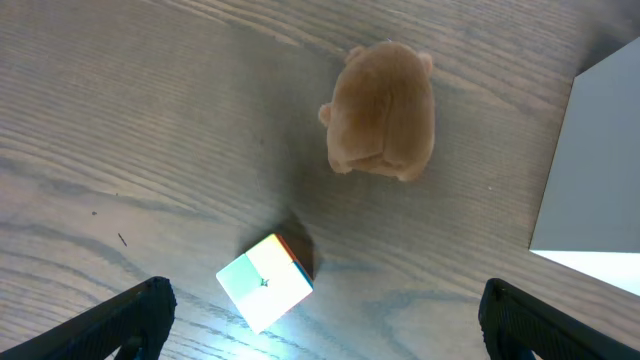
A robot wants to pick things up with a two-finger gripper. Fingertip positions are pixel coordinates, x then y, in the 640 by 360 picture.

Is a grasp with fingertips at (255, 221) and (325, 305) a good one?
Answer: Yes

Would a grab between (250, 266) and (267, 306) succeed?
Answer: No

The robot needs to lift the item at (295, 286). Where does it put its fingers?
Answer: [[232, 307], [308, 248]]

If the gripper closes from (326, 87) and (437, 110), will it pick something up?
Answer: Yes

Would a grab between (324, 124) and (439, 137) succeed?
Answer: Yes

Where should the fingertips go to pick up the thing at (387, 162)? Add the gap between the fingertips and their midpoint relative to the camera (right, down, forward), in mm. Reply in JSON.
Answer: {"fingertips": [[329, 90], [439, 122]], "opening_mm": 90, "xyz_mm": [49, -58, 257]}

